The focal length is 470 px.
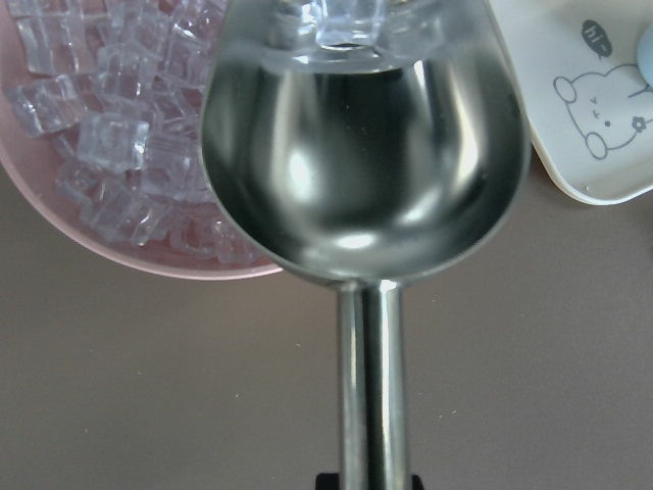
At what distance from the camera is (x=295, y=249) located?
0.13 metres

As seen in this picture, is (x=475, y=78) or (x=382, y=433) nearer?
(x=382, y=433)

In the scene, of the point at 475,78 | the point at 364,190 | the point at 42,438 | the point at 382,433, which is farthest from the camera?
the point at 42,438

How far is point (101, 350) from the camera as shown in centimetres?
26.6

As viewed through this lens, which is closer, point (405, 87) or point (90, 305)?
point (405, 87)

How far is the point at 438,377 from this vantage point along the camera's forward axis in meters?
0.27

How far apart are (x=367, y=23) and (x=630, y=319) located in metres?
0.24

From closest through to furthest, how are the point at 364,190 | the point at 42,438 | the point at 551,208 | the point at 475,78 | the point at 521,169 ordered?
the point at 364,190
the point at 475,78
the point at 521,169
the point at 42,438
the point at 551,208

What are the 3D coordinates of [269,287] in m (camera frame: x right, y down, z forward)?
(-0.034, 0.026, 0.275)

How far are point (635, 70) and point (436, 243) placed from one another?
0.884ft

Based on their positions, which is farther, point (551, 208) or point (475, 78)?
point (551, 208)

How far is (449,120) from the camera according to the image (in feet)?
0.45

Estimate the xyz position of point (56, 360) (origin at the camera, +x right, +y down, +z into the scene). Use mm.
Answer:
(-152, 66, 264)

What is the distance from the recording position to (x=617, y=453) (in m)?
0.26

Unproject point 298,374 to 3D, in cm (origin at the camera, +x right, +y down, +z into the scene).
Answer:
(-1.7, 7.4, 26.7)

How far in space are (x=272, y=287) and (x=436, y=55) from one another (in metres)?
0.17

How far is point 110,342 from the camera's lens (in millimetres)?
267

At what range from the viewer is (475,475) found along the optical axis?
0.26m

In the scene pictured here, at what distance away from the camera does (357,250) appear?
0.12 m

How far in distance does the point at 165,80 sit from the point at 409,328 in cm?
18.6

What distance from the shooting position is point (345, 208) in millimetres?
129

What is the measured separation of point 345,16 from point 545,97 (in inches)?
8.34

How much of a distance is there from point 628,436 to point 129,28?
1.130 ft
